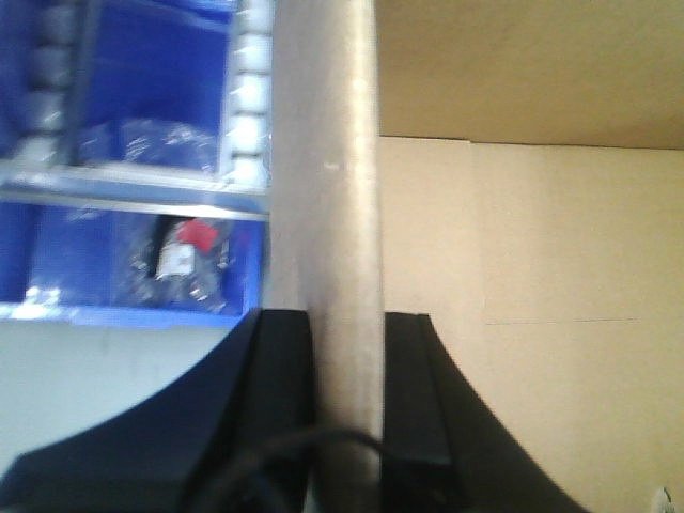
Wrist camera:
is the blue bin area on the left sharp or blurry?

a bit blurry

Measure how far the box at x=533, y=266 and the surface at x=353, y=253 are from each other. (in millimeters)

284

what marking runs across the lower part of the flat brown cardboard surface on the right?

there's a thin dark horizontal line across it.

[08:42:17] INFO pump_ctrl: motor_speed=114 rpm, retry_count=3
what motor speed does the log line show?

the log line shows a motor speed of 114 rpm.

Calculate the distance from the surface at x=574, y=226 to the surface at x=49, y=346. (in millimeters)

908

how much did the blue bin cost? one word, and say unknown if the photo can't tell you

unknown

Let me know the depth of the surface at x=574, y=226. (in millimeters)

362

